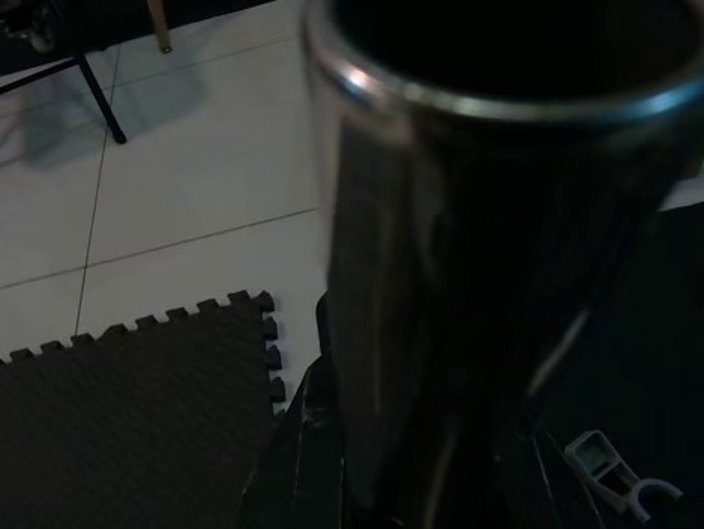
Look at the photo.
Prompt: Which sits further from the lens, the spot at column 104, row 232 or the spot at column 418, row 523?
Response: spot at column 104, row 232

Prompt: What is the Euclidean distance between the spot at column 51, row 323 and the spot at column 87, row 311, in inches?
Response: 2.6

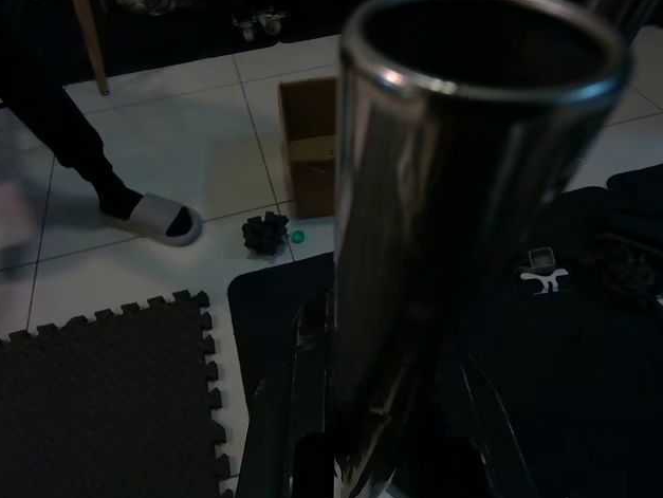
Prompt: Which sits further from the lens, the spot at column 608, row 266 or the spot at column 219, row 217?
Response: spot at column 219, row 217

Prompt: What is the Euclidean distance between the spot at column 391, row 428 and the spot at column 219, row 217, in inches?
Response: 39.6

